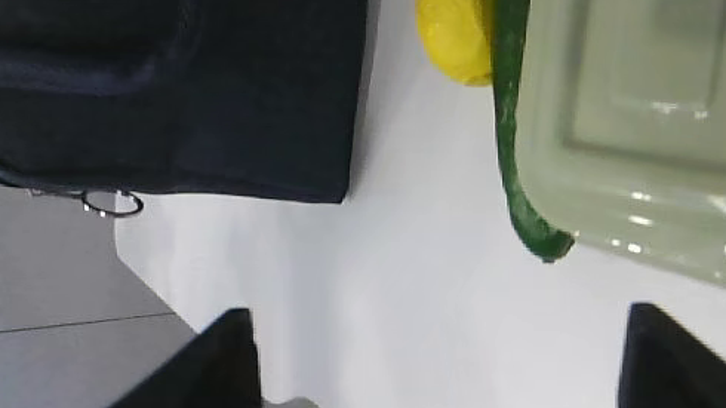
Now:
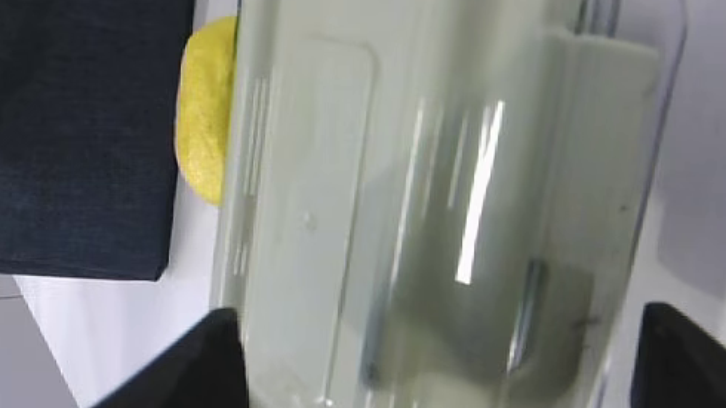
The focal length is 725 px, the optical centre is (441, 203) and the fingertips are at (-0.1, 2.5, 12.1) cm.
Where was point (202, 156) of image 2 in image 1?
[451, 19]
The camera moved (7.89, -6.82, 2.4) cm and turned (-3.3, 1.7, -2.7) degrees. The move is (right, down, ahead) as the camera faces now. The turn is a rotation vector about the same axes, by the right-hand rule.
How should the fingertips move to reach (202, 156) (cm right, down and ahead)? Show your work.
Same point in image 1: (451, 19)
Lens distortion: small
Without the rotation = (451, 19) rotated by (3.3, -1.7, 2.7) degrees = (439, -26)
Shift in x = 439 - 202 = 237 px
Pixels from centre = 439 - 441 = -2 px
Depth = (focal length * move right - pixels from centre * move ahead) / shift = (725 * 7.89 - (-2) * 2.4) / 237 = (5720.25 - (-4.8)) / 237 = 5725.05 / 237 = 24.2 cm
Right of the camera = (x - centre x) * depth / focal length = (202 - 441) * 24.2 / 725 = -8.0 cm
Down from the camera = (y - centre y) * depth / focal length = (156 - 203) * 24.2 / 725 = -1.6 cm
From the fingertips = (right, down, depth) - fingertips = (-8.0, -1.6, 24.2) - (-0.1, 2.5, 12.1) = (-7.9, -4.1, 12.1) cm
Between the fingers? no
